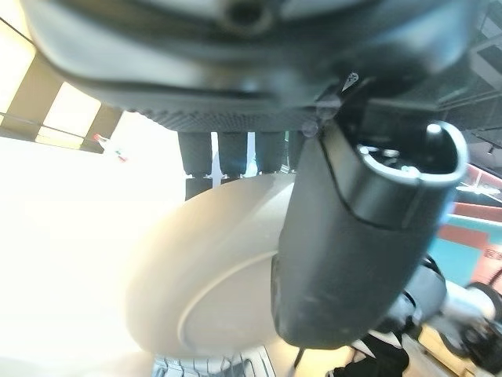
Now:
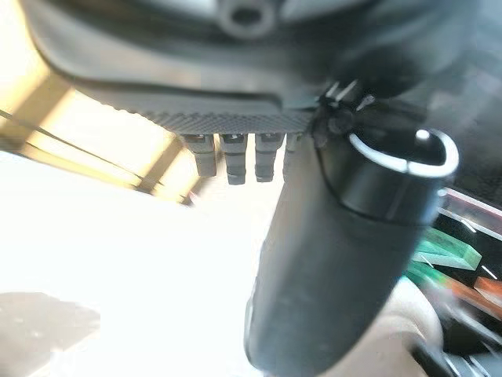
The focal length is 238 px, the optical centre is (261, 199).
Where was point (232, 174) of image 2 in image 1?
moved
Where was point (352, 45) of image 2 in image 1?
on the gripper
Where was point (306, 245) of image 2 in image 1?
on the gripper
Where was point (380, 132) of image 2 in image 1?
on the gripper
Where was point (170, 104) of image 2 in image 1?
on the gripper
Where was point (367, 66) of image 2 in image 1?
on the gripper
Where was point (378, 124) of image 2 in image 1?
on the gripper
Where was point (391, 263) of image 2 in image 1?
on the gripper
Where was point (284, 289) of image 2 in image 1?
on the gripper
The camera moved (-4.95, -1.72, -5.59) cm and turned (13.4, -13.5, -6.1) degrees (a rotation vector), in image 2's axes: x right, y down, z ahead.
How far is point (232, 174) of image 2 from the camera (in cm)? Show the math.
Match in image 1: it moved, so can't triangulate
Depth by eye: about 16.0 cm
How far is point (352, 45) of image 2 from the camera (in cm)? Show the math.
Match in image 1: it moves with the camera, so can't triangulate
Depth by eye: about 4.4 cm
